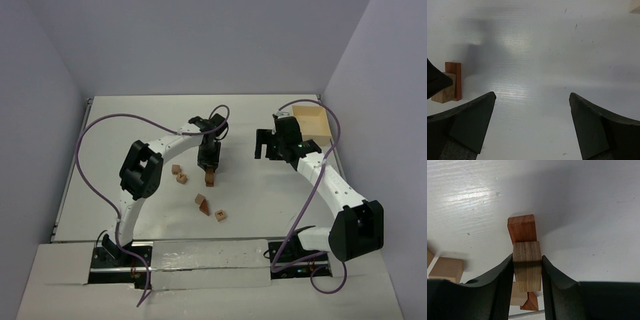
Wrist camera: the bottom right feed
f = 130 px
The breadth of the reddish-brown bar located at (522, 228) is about 3 centimeters.
